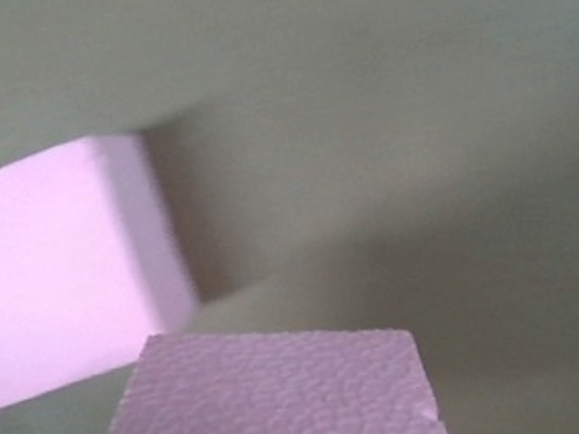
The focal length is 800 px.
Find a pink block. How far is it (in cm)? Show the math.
Location: (46, 261)
Opposite edges: (10, 166), (89, 375)
Apparent size = sqrt((89 - 10)^2 + (375 - 166)^2) = 223 px
Real size: about 6.2 cm
Distance = focal length * real size / apparent size = 800 * 6.2 / 223 = 22.2 cm
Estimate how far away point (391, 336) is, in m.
0.160
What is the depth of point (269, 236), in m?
0.280
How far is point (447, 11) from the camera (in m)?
0.267
